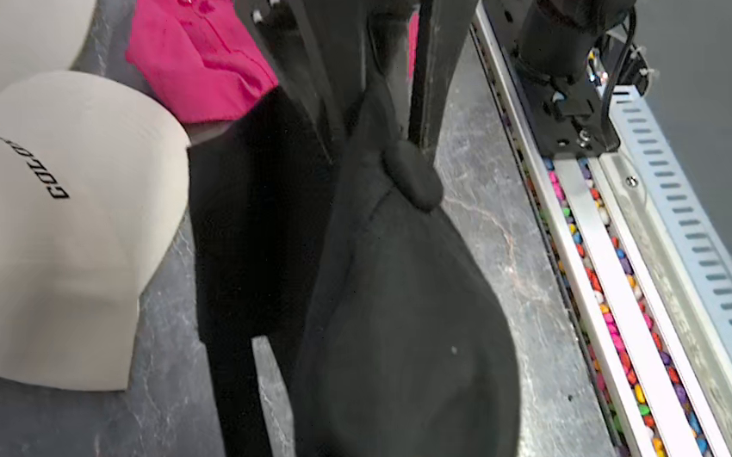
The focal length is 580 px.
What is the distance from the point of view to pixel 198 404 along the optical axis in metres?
0.347

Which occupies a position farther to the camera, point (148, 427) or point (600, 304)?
point (600, 304)

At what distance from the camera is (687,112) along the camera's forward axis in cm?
51.7

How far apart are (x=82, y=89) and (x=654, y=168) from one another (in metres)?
0.449

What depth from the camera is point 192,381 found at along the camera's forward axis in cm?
35.2

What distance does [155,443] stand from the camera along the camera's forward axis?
1.100 feet

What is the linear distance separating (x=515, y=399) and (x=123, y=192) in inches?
12.95

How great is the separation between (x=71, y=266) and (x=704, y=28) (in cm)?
60.7

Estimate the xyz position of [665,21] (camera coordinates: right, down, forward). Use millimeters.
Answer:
(307, -200, 579)

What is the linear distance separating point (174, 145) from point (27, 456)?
0.195 m

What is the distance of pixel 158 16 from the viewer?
435 mm

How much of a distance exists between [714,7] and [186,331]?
60.3 centimetres

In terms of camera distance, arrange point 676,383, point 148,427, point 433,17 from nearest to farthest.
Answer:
point 433,17, point 148,427, point 676,383

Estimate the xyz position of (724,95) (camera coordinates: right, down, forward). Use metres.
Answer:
(0.335, -0.118, 0.534)

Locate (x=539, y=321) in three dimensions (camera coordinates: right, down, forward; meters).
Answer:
(0.117, 0.057, 0.401)

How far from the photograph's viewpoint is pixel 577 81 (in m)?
0.494

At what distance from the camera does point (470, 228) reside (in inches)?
16.91

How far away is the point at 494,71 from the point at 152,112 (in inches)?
11.42

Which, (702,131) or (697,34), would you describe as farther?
(697,34)

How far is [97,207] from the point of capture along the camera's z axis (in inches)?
13.95

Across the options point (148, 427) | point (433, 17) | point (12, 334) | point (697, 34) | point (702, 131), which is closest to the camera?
point (433, 17)

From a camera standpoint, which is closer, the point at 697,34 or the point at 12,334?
the point at 12,334

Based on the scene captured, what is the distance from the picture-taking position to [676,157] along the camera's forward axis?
1.605 feet
